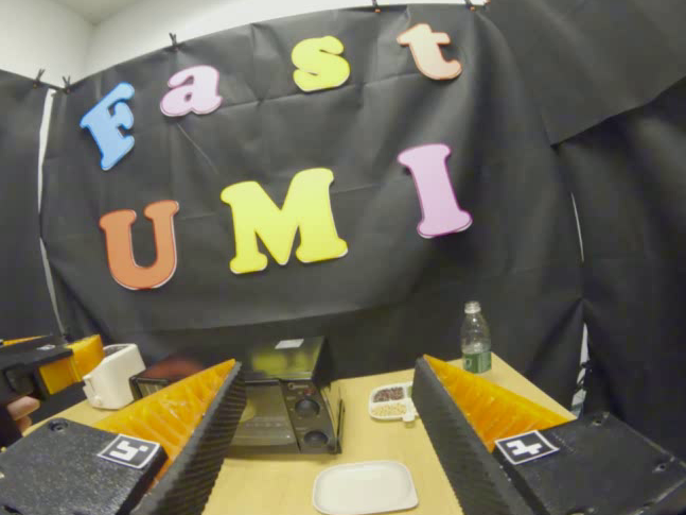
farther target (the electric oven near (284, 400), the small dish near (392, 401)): the small dish
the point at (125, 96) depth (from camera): 36.3 inches
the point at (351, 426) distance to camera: 23.3 inches
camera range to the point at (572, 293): 36.1 inches
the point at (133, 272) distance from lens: 37.3 inches
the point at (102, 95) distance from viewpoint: 36.3 inches
